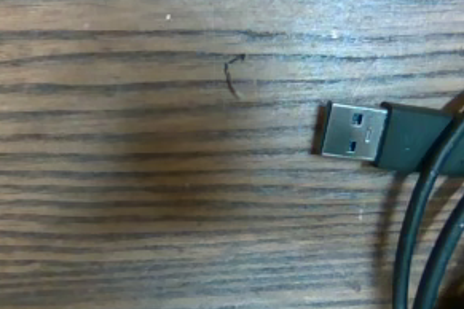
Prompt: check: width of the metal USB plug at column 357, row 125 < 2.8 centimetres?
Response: yes

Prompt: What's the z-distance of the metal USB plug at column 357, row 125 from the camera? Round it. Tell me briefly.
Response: That's 12 centimetres.

